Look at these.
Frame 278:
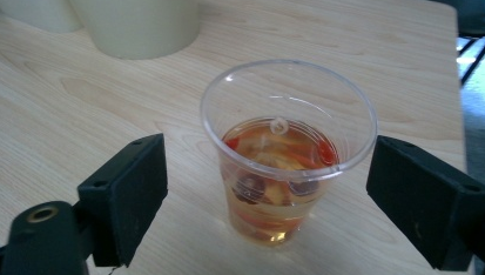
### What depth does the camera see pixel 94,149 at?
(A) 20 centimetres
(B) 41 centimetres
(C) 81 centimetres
(A)

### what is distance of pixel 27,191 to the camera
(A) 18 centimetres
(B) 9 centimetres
(A)

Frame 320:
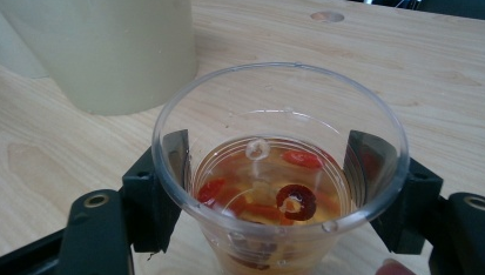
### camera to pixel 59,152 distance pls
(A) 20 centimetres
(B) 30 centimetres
(A)

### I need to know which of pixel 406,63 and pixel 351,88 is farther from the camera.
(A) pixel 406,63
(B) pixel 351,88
(A)

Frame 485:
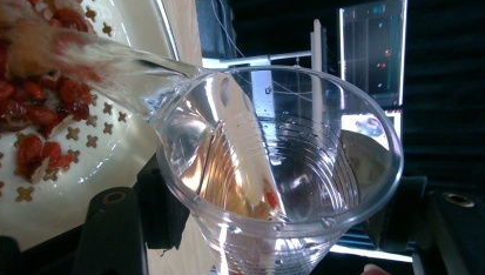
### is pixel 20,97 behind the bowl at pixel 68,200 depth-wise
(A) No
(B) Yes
(A)

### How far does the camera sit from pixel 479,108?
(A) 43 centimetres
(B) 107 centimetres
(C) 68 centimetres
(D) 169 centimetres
(D)

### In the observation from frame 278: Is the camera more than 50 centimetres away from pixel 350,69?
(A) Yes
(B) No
(B)

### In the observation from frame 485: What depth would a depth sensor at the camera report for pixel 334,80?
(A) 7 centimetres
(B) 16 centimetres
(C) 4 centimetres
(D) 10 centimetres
(D)

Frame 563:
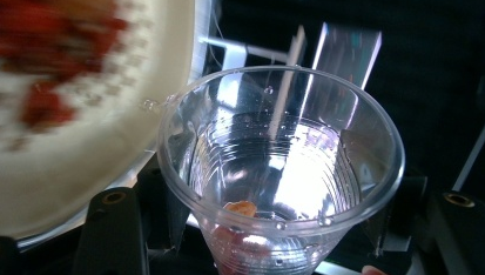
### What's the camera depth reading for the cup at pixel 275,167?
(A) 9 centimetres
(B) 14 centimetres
(B)

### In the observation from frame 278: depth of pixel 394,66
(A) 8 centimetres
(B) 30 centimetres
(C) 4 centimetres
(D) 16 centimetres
(B)

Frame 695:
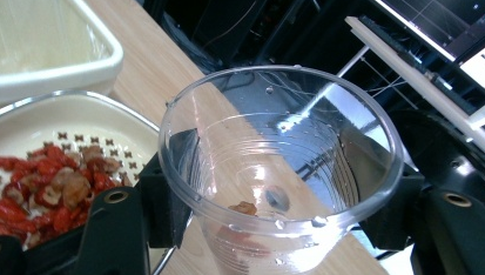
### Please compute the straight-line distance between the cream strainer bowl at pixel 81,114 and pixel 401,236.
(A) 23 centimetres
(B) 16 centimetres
(A)

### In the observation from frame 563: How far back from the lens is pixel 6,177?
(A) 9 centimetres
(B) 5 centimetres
(A)

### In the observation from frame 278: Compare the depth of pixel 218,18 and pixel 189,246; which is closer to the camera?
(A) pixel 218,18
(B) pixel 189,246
(B)

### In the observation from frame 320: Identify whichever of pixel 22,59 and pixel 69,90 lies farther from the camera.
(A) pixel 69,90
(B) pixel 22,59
(B)

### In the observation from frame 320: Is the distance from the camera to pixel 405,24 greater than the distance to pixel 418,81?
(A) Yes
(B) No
(A)

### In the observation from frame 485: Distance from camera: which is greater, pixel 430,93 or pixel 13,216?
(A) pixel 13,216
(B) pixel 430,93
(B)

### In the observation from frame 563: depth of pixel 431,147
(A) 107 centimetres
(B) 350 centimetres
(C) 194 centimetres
(C)

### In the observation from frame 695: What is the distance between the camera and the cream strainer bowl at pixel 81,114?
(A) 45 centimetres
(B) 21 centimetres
(B)

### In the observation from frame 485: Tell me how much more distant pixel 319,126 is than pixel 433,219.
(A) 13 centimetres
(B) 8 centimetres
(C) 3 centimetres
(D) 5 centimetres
(D)

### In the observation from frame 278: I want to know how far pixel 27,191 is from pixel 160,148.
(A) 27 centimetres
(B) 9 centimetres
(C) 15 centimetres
(C)

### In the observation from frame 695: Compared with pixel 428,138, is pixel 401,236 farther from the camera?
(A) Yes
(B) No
(B)

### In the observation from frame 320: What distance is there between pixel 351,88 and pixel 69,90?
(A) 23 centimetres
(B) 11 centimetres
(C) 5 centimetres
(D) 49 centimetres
(A)

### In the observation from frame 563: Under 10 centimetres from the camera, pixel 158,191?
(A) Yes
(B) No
(A)

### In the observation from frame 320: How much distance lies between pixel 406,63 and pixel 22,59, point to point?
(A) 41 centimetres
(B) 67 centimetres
(A)

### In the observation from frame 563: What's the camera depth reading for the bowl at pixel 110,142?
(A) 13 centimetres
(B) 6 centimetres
(A)

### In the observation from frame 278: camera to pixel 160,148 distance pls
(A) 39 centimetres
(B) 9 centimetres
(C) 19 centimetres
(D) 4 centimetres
(B)

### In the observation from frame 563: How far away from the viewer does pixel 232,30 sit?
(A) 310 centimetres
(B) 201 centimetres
(B)

